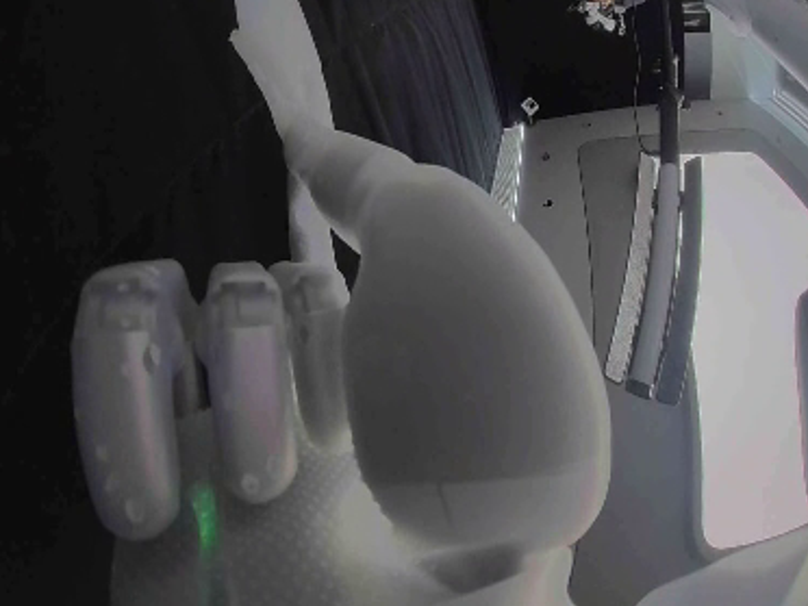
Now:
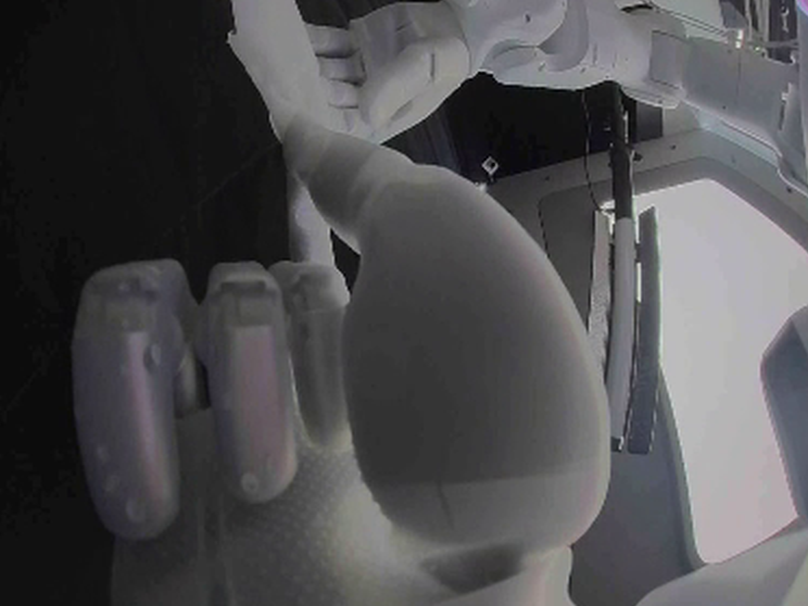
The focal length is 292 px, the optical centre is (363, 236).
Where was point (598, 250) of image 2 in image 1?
[641, 194]
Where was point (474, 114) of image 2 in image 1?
[516, 48]
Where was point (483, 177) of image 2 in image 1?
[521, 117]
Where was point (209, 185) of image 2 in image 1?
[247, 105]
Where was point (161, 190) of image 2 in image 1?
[199, 110]
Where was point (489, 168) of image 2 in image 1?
[529, 108]
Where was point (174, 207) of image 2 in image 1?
[212, 127]
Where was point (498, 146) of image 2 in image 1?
[540, 84]
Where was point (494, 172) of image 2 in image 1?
[533, 113]
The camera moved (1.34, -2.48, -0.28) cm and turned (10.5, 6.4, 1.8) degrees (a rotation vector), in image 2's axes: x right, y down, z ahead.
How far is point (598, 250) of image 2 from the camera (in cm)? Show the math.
Match in image 1: (641, 194)
Lens distortion: too large to triangulate
Depth: about 45.6 cm
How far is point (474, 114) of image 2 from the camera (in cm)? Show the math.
Match in image 1: (516, 48)
Lens distortion: too large to triangulate
Depth: about 277.2 cm
